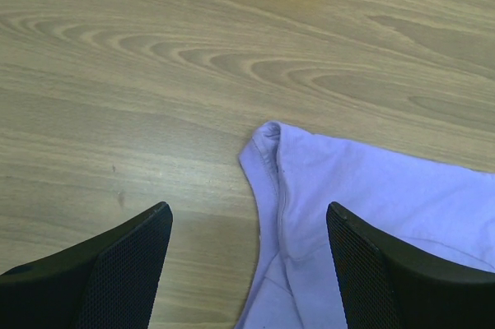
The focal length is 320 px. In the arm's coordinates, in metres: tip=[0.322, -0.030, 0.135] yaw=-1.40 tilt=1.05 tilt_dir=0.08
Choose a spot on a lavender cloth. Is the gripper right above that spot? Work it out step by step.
Lavender cloth: at (459, 213)
Spot straight below the gripper: (229, 216)
Error right in the picture ≈ 0.202 m
Error up in the picture ≈ 0.003 m
Picture right, in the arm's axes = (cos(yaw), sin(yaw)) = (cos(-1.40), sin(-1.40)) = (0.170, -0.985)
Picture up, in the arm's axes = (-sin(yaw), cos(yaw)) = (0.985, 0.170)
Move = error right · picture right + error up · picture up = 0.202 · (0.170, -0.985) + 0.003 · (0.985, 0.170) = (0.037, -0.198) m
Goal = tip + move = (0.322, -0.030) + (0.037, -0.198) = (0.359, -0.228) m
Distance to move = √(0.037² + (-0.198)²) = 0.201 m
Lined up (within 0.02 m)? 0.201 ≥ 0.02, so no
